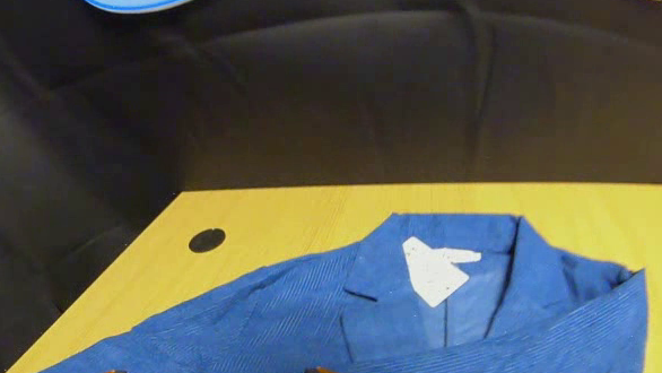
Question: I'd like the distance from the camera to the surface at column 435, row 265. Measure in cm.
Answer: It's 35.2 centimetres away.

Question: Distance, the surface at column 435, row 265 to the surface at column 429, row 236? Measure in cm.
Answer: Just about 4.5 centimetres.

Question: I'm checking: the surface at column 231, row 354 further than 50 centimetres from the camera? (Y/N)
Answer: N

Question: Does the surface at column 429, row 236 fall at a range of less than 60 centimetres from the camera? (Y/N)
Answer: Y

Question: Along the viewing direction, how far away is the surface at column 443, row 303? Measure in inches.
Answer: Roughly 12.1 inches.

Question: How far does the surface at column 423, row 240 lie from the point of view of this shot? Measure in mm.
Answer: It's 386 millimetres away.

